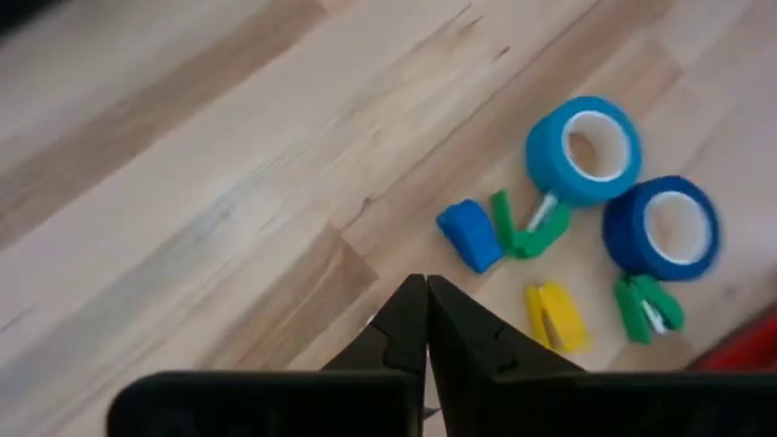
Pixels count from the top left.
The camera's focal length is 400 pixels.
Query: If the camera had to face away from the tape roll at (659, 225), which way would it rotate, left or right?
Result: left
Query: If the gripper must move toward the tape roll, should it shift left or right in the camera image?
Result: right
